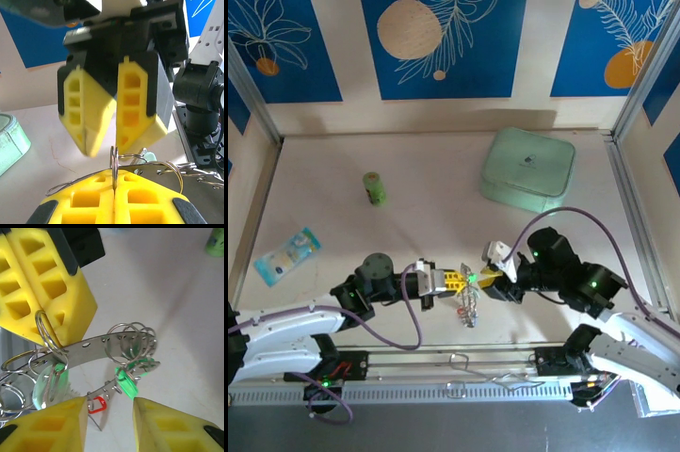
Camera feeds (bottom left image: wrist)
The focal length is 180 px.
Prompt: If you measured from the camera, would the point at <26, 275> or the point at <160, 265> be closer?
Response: That would be the point at <26, 275>.

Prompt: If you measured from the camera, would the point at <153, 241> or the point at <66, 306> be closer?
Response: That would be the point at <66, 306>.

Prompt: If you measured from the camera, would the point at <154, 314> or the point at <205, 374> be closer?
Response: That would be the point at <205, 374>.

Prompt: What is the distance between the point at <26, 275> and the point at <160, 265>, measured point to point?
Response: Close to 390 mm.

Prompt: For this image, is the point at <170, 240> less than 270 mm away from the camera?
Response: no

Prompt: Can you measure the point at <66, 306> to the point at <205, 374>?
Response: About 275 mm apart.

